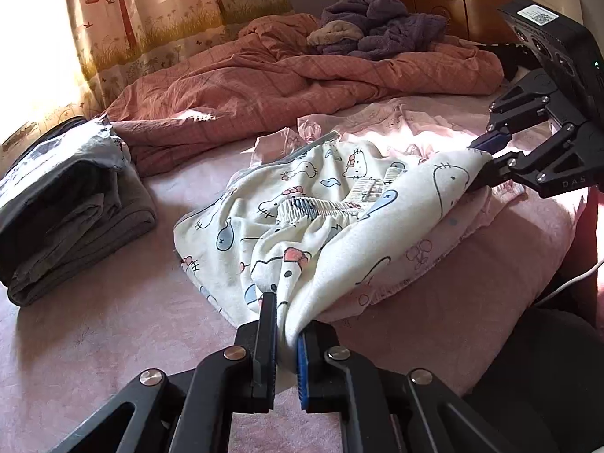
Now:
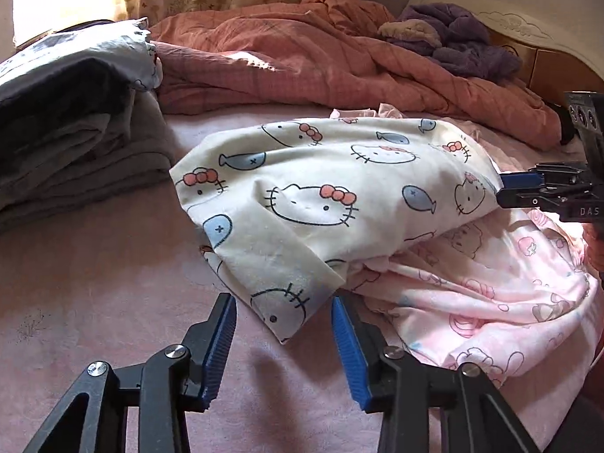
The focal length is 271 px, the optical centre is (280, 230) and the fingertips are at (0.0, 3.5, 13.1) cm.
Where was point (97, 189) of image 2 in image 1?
[110, 243]
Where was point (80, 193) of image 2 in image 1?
[98, 250]
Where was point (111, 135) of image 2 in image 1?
[108, 206]
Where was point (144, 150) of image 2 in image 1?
[133, 210]
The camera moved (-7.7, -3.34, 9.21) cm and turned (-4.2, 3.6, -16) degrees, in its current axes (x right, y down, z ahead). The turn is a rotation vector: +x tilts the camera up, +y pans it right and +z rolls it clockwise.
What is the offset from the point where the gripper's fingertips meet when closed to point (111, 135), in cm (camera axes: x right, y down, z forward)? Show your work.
Same point in image 1: (108, 206)
Lens distortion: too large to triangulate
Depth by eye ≈ 20.4 cm
Right of the camera ≈ -15.7 cm
Down from the camera ≈ -8.8 cm
From the fingertips = (right, down, depth) − fingertips = (-15.7, -8.8, 20.4) − (0.0, 3.5, 13.1) = (-15.7, -12.3, 7.3) cm
Between the fingers? no
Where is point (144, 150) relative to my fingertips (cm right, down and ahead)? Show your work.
Same point in image 1: (133, 210)
Lens distortion: too large to triangulate
Depth by eye ≈ 22.4 cm
Right of the camera ≈ -12.8 cm
Down from the camera ≈ -7.6 cm
From the fingertips = (right, down, depth) − fingertips = (-12.8, -7.6, 22.4) − (0.0, 3.5, 13.1) = (-12.8, -11.1, 9.3) cm
Between the fingers? no
